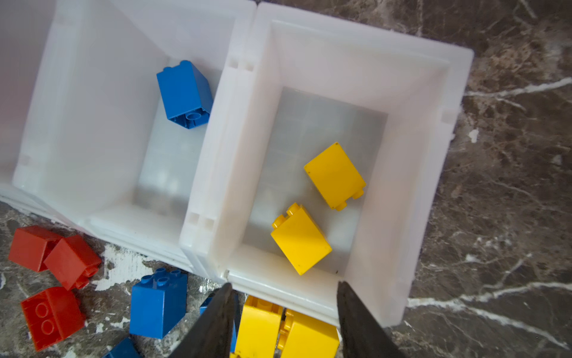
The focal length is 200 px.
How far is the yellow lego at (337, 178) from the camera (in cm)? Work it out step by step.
True span ≈ 3.8 cm
Edge pixels: (320, 153), (349, 197)
Span in the image = √((349 − 320)² + (197 − 153)²) = 53 px
Distance from the camera = focal length × true span ÷ span in the image = 200 × 3.8 ÷ 53 = 14.3 cm
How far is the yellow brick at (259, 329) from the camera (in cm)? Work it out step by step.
True span ≈ 3.1 cm
Edge pixels: (239, 325), (278, 333)
Span in the image = √((278 − 239)² + (333 − 325)²) = 40 px
Distance from the camera = focal length × true span ÷ span in the image = 200 × 3.1 ÷ 40 = 15.5 cm
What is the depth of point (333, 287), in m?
0.163
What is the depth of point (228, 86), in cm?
11.6
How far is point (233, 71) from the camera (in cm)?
11.6
